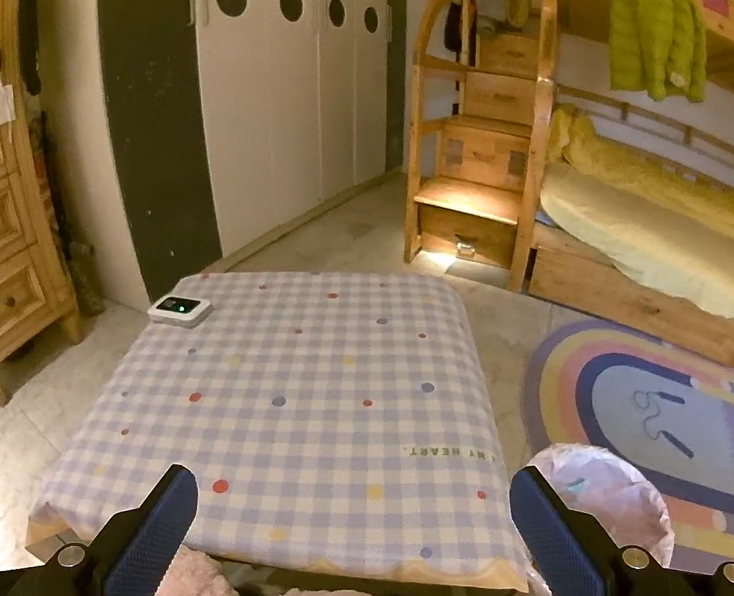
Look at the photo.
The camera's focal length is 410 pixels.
The range from the camera to the spot at pixel (152, 105) is 105.9 cm.
The range from the camera to the spot at pixel (193, 220) is 137.5 cm.
The range from the camera to the spot at pixel (387, 173) is 274.0 cm.
